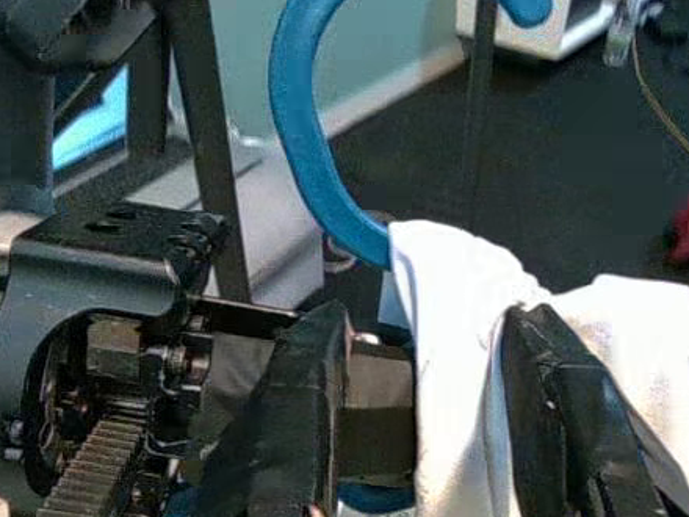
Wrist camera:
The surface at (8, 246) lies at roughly 0.102 meters from the camera.
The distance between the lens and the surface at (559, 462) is 0.075 meters.
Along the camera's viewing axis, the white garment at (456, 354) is 0.107 meters out.
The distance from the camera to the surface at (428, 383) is 0.106 meters.
